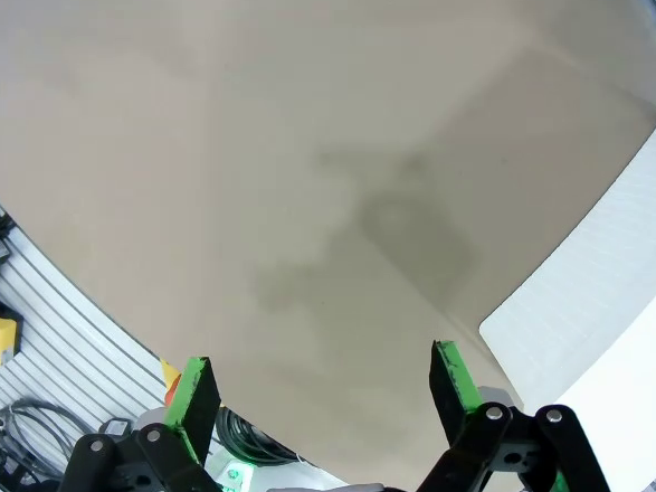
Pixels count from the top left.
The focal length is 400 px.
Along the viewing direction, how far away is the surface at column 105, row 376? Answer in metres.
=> 0.499
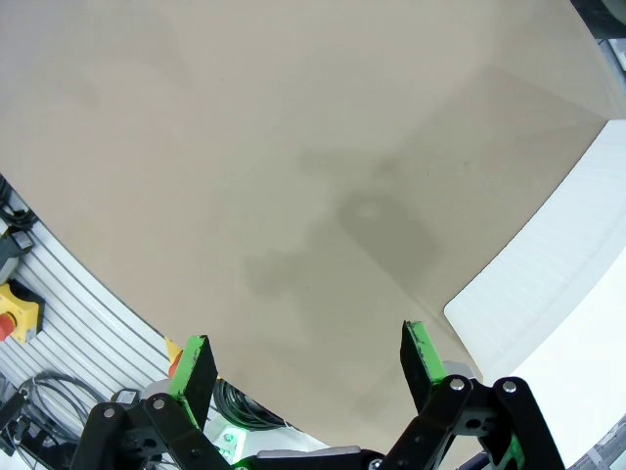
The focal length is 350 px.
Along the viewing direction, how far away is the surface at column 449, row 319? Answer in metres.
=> 0.334
